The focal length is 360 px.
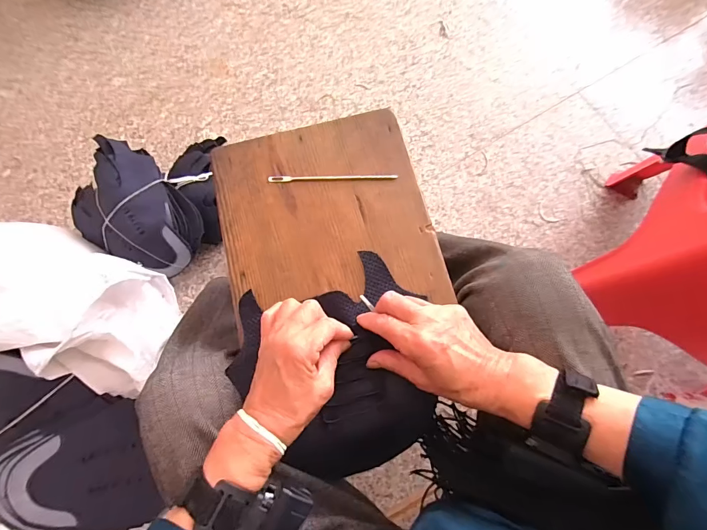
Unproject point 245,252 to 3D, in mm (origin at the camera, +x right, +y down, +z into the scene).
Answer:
(-120, -14, 404)

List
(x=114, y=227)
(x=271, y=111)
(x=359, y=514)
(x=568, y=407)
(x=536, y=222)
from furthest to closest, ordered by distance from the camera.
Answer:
(x=271, y=111) > (x=536, y=222) > (x=114, y=227) > (x=359, y=514) > (x=568, y=407)

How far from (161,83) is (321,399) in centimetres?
99.7

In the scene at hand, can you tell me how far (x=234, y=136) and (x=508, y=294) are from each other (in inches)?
31.97

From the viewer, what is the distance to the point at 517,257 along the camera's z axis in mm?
349

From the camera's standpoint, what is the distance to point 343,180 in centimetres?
42.2

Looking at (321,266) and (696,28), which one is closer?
(321,266)

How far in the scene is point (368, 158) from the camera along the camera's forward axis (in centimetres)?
42.9

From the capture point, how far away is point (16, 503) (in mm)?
549

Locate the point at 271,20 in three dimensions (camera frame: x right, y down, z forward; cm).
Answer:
(-22.7, -67.8, 100.4)

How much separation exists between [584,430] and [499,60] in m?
0.974

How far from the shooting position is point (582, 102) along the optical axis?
91.7 cm

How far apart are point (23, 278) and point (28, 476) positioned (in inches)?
12.02

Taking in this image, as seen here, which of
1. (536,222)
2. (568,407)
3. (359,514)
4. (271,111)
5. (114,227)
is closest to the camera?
(568,407)

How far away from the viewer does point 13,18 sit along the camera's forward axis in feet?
3.317

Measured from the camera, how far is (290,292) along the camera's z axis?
39.0cm

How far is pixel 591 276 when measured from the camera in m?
0.609

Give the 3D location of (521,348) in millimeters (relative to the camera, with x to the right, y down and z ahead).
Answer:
(153, 76, 329)

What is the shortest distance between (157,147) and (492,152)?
0.836 m

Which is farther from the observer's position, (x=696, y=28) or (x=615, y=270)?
(x=696, y=28)

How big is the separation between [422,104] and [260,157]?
0.645 m

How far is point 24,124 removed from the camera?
926mm

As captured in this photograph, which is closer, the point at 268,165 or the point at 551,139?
the point at 268,165
